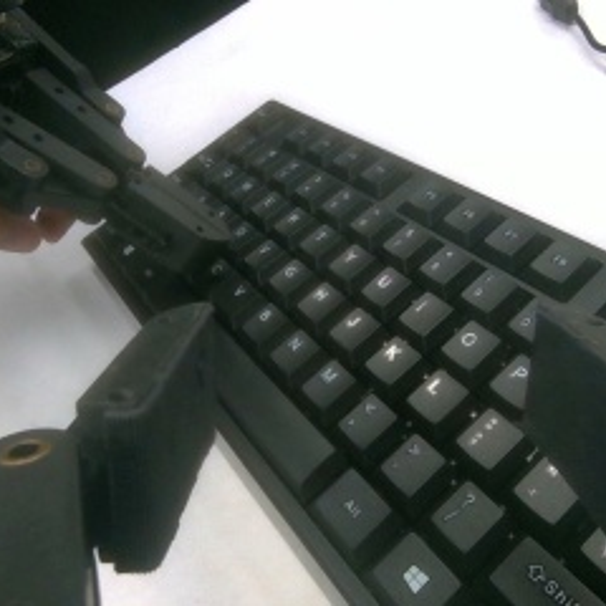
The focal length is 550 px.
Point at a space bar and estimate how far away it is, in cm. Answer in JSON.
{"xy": [299, 453], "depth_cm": 16.2}
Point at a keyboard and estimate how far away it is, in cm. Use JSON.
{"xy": [377, 286], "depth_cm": 19.0}
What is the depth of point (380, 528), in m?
0.14
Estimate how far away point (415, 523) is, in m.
0.14
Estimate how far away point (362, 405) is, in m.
0.16
